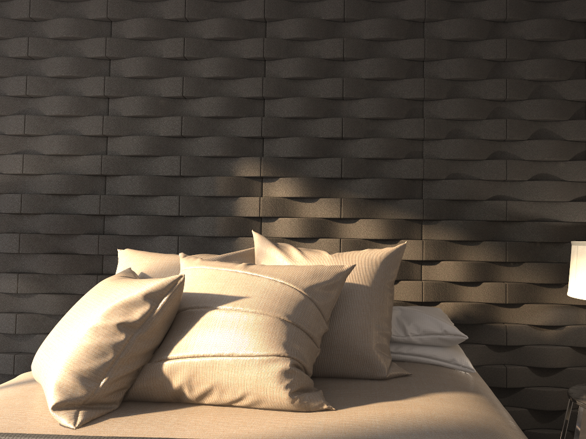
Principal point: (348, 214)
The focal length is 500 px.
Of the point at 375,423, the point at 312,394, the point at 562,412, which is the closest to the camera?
the point at 375,423

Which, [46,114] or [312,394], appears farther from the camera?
[46,114]

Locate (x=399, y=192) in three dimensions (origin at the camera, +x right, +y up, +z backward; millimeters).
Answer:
(249, 109, -2464)

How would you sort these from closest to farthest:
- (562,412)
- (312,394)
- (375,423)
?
(375,423)
(312,394)
(562,412)

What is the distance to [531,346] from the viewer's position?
95.0 inches

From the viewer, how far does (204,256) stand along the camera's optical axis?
1.98 m

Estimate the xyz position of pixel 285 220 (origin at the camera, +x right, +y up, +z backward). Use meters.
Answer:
(-0.31, -0.03, -2.47)

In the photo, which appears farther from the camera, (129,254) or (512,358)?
(512,358)

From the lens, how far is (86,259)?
8.26 feet

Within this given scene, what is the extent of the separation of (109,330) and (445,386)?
3.46 feet

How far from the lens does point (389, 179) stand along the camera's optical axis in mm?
2457

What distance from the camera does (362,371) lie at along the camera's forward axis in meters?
1.70

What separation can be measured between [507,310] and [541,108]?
100 cm

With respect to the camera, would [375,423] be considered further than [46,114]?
No

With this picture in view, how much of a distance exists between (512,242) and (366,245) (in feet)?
2.31

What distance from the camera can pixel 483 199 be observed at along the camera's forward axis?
8.05 feet

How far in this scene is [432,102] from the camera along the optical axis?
2504mm

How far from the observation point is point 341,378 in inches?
67.8

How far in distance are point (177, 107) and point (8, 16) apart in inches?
39.2

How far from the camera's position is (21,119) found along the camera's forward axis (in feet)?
8.31

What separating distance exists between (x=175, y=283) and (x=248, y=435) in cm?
48

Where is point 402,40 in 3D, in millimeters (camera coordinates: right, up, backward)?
(268, 866, -2507)

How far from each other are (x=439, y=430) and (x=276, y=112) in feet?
5.68
